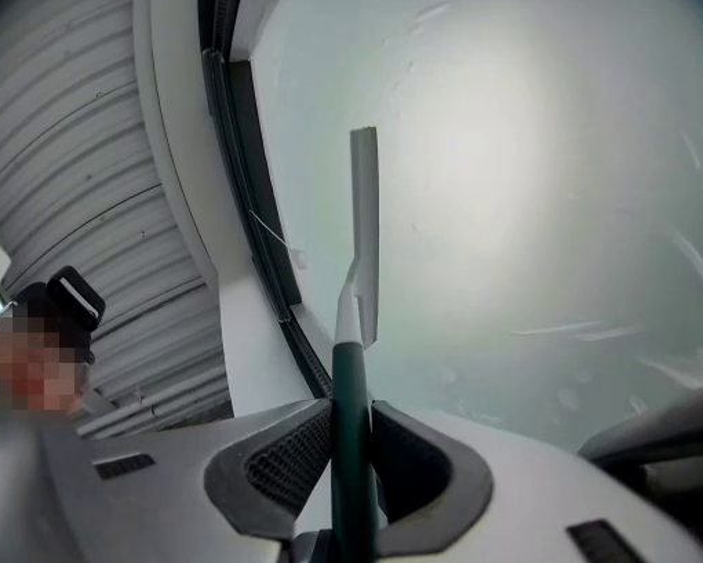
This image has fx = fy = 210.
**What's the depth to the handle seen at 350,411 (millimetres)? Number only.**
93

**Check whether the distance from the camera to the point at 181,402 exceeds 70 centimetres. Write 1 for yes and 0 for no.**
1

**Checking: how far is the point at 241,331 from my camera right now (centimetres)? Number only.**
79.1

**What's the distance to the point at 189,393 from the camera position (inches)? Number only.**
52.6

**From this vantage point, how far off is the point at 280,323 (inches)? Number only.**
30.0

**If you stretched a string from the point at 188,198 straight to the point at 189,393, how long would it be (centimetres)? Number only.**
151.3

